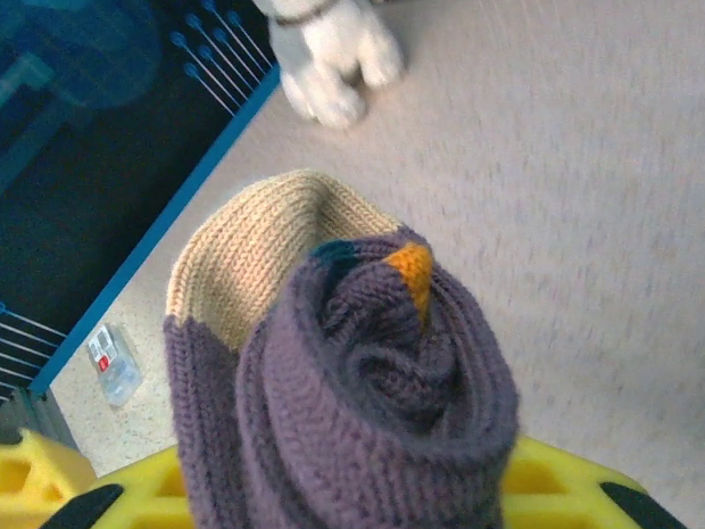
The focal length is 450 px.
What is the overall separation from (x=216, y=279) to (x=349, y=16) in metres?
0.484

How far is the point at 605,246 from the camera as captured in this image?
0.958ft

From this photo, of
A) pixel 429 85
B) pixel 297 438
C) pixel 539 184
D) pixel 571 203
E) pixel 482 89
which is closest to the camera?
pixel 297 438

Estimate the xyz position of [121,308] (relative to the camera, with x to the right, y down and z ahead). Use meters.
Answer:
(-0.308, 0.059, 0.587)

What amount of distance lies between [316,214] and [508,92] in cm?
40.2

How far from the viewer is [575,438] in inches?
9.60

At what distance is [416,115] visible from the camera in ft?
1.545

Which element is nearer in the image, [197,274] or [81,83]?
[197,274]

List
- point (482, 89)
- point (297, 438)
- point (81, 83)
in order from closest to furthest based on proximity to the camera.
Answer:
point (297, 438) < point (482, 89) < point (81, 83)

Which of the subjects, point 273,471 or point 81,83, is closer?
point 273,471

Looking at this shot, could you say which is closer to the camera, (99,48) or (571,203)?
(571,203)

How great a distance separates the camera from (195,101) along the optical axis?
695 millimetres

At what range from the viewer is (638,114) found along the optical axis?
331 mm

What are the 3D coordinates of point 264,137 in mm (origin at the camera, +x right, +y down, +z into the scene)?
(-124, -179, 626)

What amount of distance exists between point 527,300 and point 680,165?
0.135 meters

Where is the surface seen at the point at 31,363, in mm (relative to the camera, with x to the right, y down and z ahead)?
(-464, 143, 634)

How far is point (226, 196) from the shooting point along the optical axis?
0.594 meters

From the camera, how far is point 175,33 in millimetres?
650

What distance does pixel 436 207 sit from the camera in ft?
1.273

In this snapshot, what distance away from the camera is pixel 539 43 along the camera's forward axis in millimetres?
429

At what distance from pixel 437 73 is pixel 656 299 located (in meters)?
0.338

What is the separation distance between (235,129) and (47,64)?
0.821 feet
